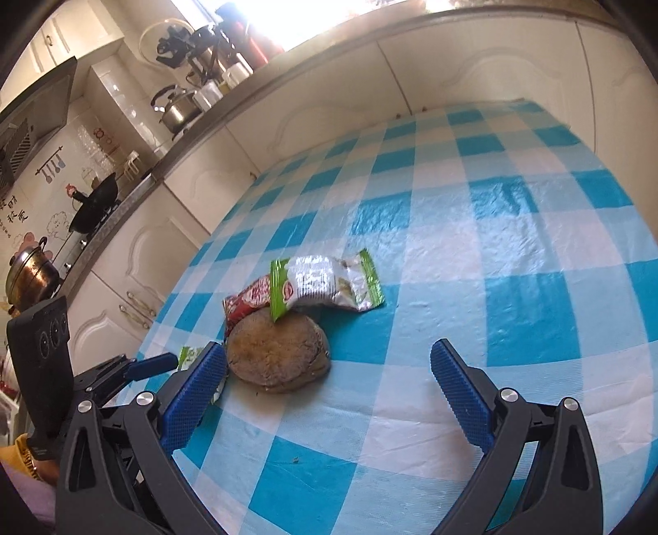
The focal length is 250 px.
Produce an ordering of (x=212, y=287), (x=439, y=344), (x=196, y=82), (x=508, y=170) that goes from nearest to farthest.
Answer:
(x=439, y=344)
(x=508, y=170)
(x=212, y=287)
(x=196, y=82)

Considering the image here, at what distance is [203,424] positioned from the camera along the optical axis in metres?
0.157

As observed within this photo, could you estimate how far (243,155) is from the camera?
0.577m

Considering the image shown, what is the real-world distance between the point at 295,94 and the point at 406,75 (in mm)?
221

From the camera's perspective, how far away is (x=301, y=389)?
0.145m

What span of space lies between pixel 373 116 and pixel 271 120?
22.5 centimetres

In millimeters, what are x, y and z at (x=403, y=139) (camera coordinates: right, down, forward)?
(107, -195, 325)

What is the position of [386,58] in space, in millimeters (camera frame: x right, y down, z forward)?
(96, -370, 312)

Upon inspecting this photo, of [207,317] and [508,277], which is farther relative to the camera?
[207,317]

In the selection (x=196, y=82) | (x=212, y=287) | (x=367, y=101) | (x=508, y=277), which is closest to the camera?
(x=508, y=277)

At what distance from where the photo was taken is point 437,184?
8.58 inches

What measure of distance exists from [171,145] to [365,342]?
1342 mm

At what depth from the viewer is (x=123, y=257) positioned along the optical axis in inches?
24.44

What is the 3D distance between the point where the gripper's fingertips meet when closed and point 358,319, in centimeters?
3.8

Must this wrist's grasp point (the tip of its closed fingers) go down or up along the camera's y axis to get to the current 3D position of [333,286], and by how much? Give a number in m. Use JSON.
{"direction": "up", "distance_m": 0.028}

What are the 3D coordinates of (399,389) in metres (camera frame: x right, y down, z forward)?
(0.036, 0.061, 0.119)

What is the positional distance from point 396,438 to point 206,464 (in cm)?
14.0

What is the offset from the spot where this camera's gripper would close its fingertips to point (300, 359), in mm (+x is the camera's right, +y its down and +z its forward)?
(-19, 14, 12)

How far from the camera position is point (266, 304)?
0.192 metres

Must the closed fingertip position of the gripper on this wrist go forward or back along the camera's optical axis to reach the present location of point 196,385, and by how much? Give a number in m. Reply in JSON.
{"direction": "back", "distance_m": 0.050}

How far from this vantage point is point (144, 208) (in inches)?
26.89

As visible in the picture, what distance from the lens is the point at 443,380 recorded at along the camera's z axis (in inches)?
3.73

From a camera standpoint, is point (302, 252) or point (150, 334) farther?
point (150, 334)

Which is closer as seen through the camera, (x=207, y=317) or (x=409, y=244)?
(x=409, y=244)

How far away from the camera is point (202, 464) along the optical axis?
13.0 centimetres

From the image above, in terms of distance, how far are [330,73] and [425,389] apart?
1.638 ft

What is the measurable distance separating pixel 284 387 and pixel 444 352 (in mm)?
94
